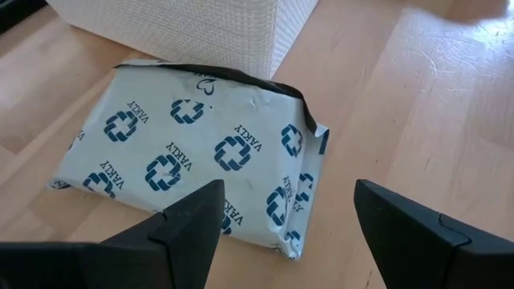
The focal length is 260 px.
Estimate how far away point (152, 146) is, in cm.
18.1
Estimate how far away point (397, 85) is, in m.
0.26
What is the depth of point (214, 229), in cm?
9.0
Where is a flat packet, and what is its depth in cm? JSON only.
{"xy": [193, 170], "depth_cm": 17.4}
